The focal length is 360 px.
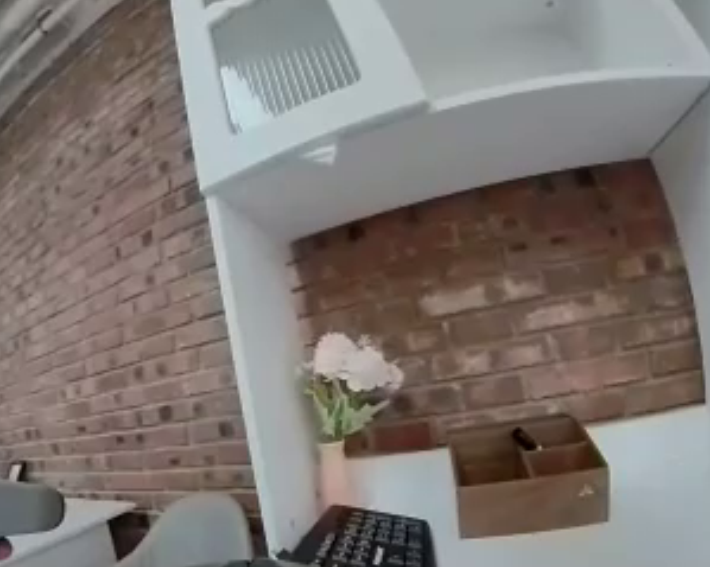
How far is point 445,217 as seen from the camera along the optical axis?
2.412 feet

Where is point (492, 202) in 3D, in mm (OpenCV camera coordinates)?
(264, -159, 725)

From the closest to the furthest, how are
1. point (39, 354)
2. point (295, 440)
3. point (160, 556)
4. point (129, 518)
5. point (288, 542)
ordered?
point (288, 542) → point (295, 440) → point (160, 556) → point (129, 518) → point (39, 354)

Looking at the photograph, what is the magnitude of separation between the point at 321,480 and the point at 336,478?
0.093 feet

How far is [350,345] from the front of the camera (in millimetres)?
563

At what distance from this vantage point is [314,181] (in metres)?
0.53

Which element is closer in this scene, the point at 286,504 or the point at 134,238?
the point at 286,504

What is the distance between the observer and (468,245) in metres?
0.72

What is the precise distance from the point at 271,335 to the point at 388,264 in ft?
0.99

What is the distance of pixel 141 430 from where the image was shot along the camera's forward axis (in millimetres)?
775

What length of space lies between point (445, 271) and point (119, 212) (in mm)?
879

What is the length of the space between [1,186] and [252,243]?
1530mm

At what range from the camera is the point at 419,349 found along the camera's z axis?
2.280 ft

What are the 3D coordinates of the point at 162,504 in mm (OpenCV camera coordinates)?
(-488, 568, 720)

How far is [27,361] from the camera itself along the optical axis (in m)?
0.92

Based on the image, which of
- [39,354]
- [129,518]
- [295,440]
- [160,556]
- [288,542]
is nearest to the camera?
[288,542]

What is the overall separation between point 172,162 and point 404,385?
0.82 meters

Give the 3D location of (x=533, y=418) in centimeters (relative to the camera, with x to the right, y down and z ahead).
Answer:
(29.4, 19.8, 54.8)

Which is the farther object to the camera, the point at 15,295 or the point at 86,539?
the point at 15,295

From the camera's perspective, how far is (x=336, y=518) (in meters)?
0.40

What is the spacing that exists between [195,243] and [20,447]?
110.2cm

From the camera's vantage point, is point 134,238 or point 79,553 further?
point 134,238

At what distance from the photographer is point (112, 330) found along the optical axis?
0.85 meters
